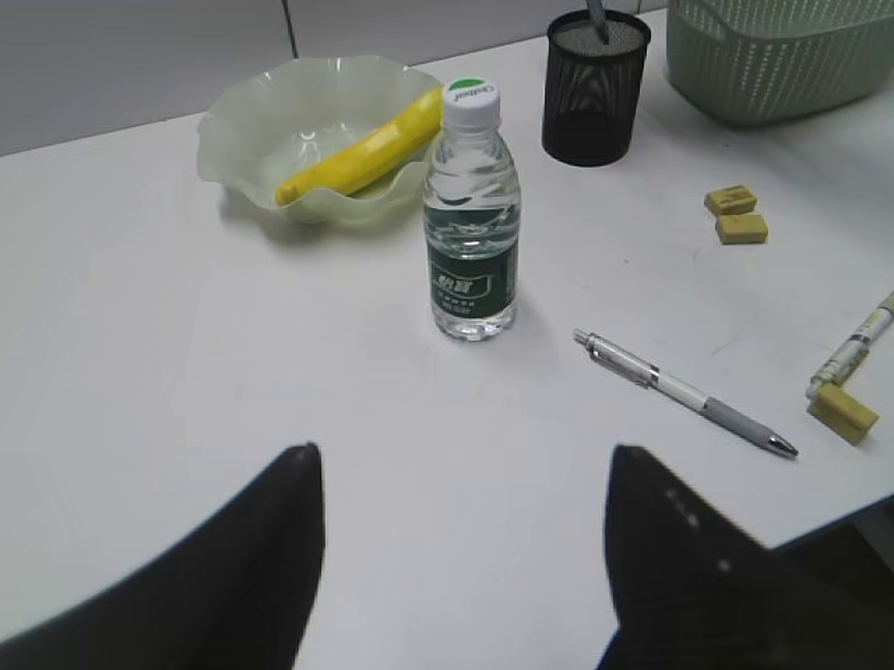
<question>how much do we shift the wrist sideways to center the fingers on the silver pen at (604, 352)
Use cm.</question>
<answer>9.6 cm to the right</answer>
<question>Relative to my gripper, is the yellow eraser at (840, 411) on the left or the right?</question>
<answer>Right</answer>
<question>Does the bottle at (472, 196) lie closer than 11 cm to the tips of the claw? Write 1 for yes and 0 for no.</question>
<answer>0</answer>
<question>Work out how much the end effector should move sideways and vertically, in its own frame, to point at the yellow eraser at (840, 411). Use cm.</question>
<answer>21.8 cm to the right / 12.2 cm down</answer>
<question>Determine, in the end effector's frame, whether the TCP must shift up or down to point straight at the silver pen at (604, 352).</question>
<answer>Down</answer>
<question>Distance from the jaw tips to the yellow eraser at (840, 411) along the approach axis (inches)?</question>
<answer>Around 9.6 in</answer>
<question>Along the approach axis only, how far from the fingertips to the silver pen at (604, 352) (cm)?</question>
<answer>Around 29.9 cm</answer>
